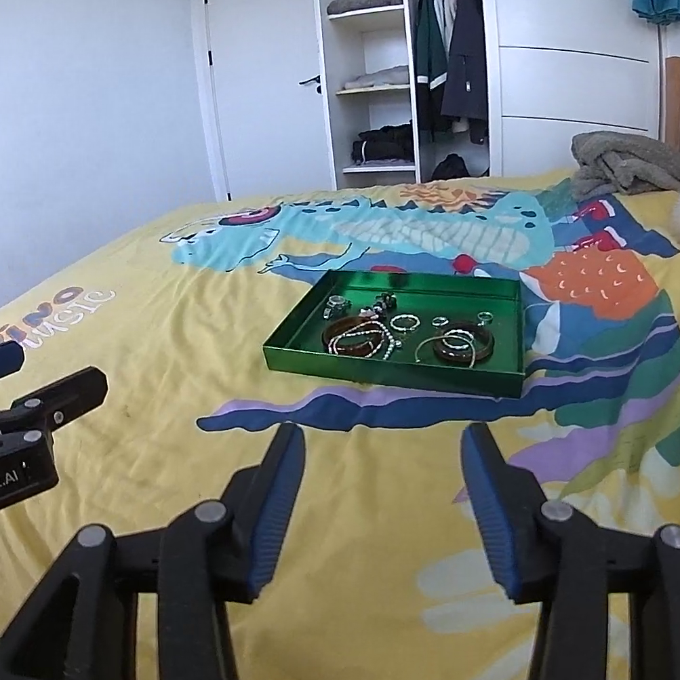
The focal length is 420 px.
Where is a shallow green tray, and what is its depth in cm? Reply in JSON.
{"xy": [389, 367], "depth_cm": 44.4}
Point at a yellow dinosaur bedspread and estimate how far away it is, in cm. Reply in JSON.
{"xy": [173, 340], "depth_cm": 56.8}
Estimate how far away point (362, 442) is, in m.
0.386
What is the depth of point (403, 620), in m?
0.228
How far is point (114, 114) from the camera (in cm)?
173.8
